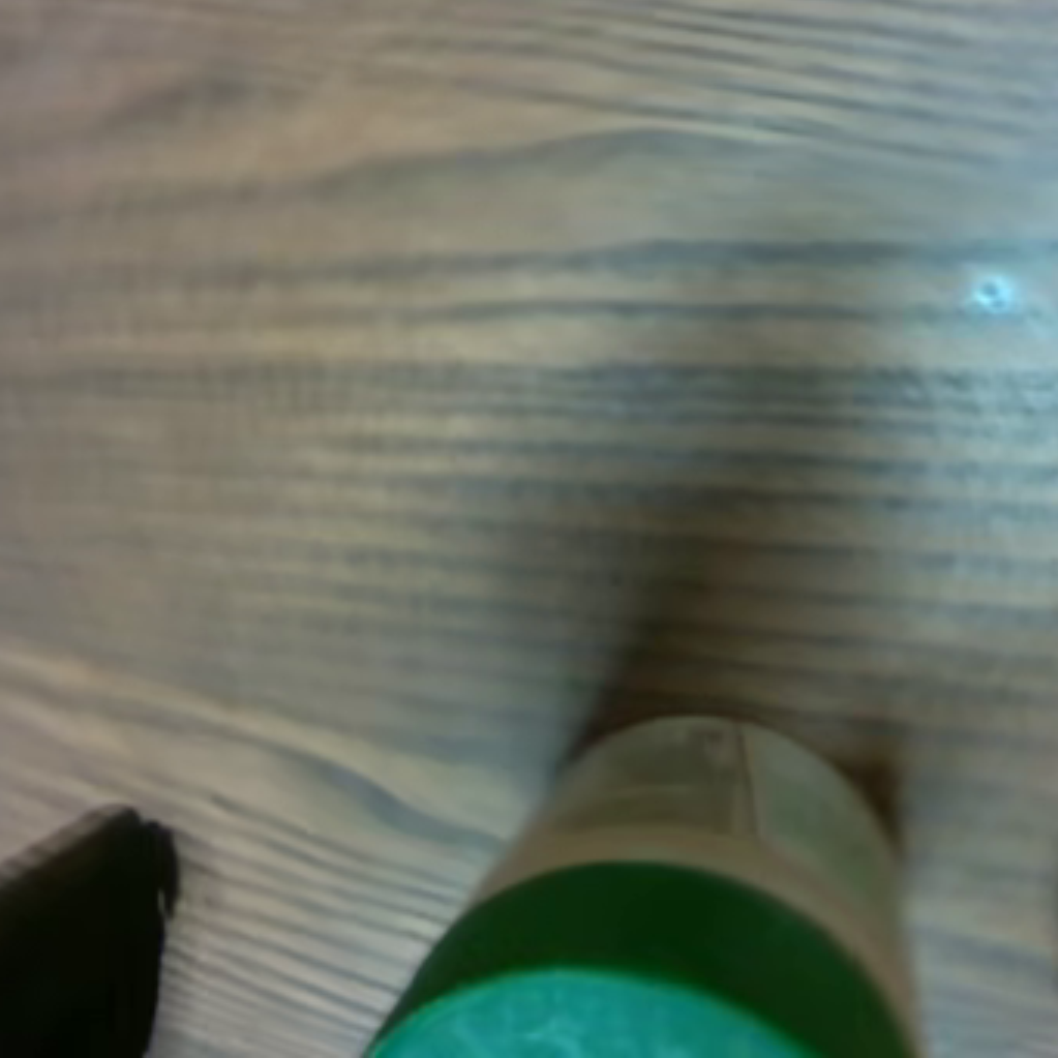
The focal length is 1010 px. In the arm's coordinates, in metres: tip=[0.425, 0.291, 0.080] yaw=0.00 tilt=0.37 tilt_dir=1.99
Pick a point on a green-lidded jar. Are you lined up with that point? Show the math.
Green-lidded jar: pixel (677, 929)
Spot straight below the gripper: (721, 648)
Offset right in the image ≈ 0.002 m
Offset up in the image ≈ -0.009 m
Image right, in the arm's axes = (cos(yaw), sin(yaw)) = (cos(0.00), sin(0.00)) = (1.000, 0.000)
Image up, in the arm's axes = (-sin(yaw), cos(yaw)) = (0.000, 1.000)
Move = offset right * image right + offset up * image up = 0.002 * (1.000, 0.000) + (-0.009) * (0.000, 1.000) = (0.002, -0.009) m
New position = tip + move = (0.425, 0.291) + (0.002, -0.009) = (0.427, 0.282) m
Distance to move = sqrt(0.002^2 + (-0.009)^2) = 0.009 m
Lined up (within 0.02 m)? 0.009 < 0.02, so yes
